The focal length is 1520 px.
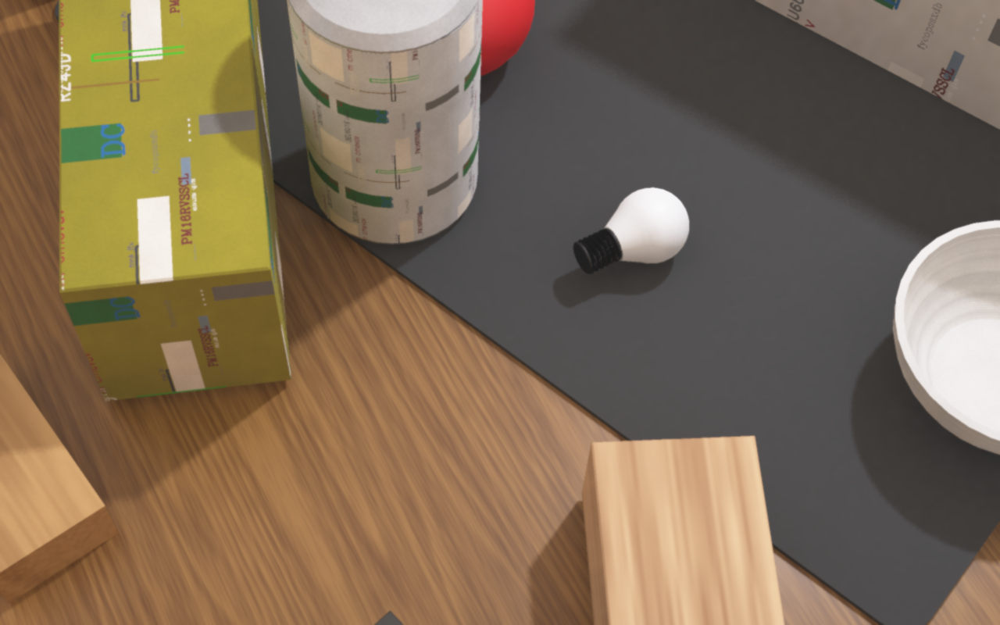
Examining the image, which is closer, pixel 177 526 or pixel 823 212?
pixel 177 526

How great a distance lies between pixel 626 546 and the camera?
0.49 m

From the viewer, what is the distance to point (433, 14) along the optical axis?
49.4cm

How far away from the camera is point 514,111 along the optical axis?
62.9 cm

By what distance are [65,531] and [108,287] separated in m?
0.09

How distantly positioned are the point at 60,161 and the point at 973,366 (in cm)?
33.8

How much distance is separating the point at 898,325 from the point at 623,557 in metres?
0.14

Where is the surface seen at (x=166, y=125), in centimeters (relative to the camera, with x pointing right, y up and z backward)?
(-11.5, 6.4, -52.3)

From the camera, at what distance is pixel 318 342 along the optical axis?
573mm

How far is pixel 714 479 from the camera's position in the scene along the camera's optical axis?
50.0 centimetres

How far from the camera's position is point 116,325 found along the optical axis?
1.677 feet

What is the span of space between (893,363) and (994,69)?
0.13 meters

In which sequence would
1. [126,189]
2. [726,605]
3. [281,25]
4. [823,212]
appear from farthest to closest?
1. [281,25]
2. [823,212]
3. [126,189]
4. [726,605]

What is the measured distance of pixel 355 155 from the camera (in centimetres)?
54.2

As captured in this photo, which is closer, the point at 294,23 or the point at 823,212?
the point at 294,23

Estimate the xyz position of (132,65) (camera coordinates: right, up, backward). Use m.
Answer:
(-0.130, 0.087, -0.536)

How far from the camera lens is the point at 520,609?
52.2cm
